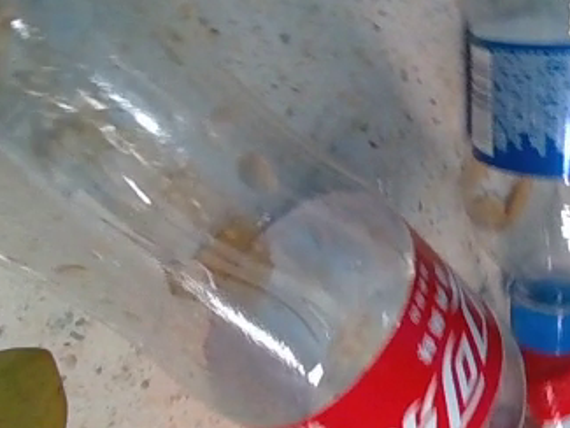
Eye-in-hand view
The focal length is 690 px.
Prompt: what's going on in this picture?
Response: a close-up of clear plastic bottles with coloured labels lying on a pale speckled surface, with part of a leaf at the edge.

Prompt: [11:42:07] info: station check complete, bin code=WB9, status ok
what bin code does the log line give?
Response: WB9

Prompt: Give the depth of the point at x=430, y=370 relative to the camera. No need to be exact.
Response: 15 cm.

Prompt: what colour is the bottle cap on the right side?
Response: blue

